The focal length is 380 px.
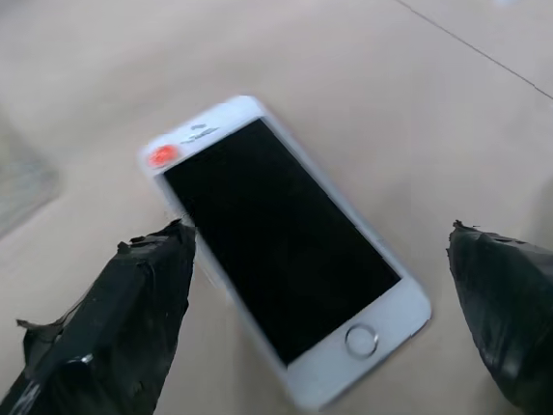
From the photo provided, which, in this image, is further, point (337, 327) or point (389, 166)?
point (389, 166)

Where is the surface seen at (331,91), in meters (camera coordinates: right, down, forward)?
(0.024, -0.050, 0.165)

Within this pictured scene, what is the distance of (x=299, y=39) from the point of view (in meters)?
0.18

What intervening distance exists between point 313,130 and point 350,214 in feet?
0.13

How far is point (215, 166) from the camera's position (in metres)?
0.15

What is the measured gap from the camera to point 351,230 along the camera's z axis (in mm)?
133

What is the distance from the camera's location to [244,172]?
14.9 centimetres

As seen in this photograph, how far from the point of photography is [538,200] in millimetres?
134

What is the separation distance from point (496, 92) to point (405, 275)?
0.314 feet

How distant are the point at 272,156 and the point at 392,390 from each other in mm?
92

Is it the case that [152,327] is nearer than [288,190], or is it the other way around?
[152,327]

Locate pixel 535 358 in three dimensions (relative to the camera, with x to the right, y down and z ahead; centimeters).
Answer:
(4.5, 2.6, 6.5)

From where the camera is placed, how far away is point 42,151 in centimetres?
16.2

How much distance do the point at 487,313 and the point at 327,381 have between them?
0.05 meters

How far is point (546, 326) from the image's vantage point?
6.2 cm

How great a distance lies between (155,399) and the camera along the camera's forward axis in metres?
0.07

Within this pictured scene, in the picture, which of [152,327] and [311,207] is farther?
[311,207]

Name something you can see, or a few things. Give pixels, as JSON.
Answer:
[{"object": "phone", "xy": [282, 239]}]
